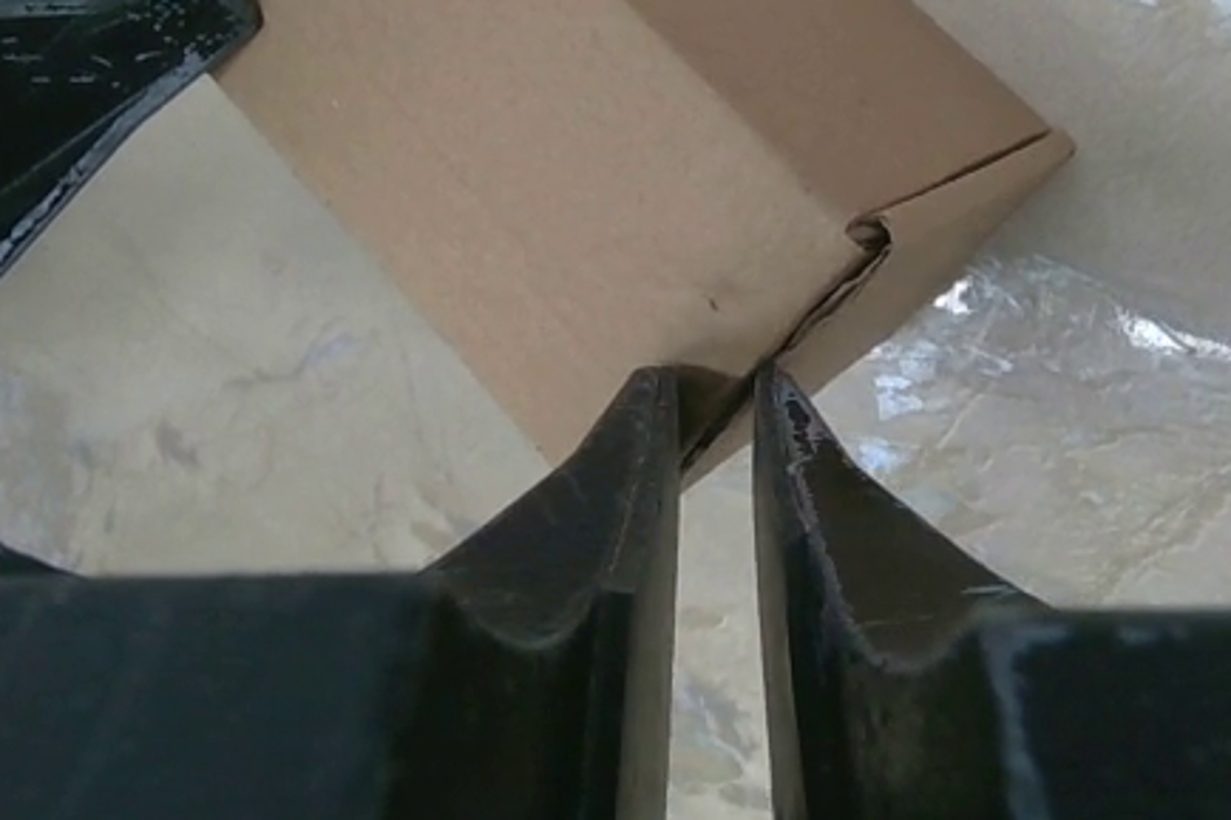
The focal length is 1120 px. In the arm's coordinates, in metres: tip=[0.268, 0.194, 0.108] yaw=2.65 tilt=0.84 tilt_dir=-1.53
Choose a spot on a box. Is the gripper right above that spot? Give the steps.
Box: at (565, 100)
Going straight down, the gripper lands at: (718, 392)
Error right in the picture ≈ -0.019 m
Error up in the picture ≈ 0.038 m
Picture right, in the arm's axes = (cos(yaw), sin(yaw)) = (cos(2.65), sin(2.65)) = (-0.882, 0.472)
Picture up, in the arm's axes = (-sin(yaw), cos(yaw)) = (-0.472, -0.882)
Move = error right * picture right + error up * picture up = -0.019 * (-0.882, 0.472) + 0.038 * (-0.472, -0.882) = (-0.001, -0.042) m
Goal = tip + move = (0.268, 0.194) + (-0.001, -0.042) = (0.267, 0.152) m
Length of the move = sqrt((-0.001)^2 + (-0.042)^2) = 0.042 m
Lined up (within 0.02 m)? 0.042 >= 0.02, so no
